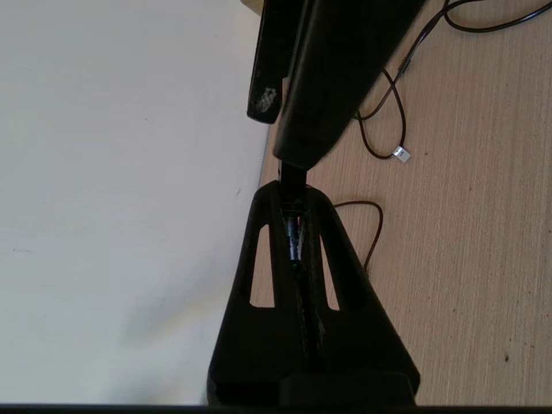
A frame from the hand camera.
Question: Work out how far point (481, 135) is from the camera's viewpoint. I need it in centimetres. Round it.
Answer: I'd say 37 cm.

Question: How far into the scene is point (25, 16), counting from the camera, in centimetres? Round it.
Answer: Point (25, 16) sits about 35 cm away.

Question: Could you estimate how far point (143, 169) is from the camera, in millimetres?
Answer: Maybe 431 mm.

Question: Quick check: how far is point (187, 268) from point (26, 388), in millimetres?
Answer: ~204 mm

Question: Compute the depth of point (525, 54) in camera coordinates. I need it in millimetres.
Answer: Roughly 360 mm from the viewpoint.

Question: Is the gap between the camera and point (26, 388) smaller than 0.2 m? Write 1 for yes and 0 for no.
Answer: 0

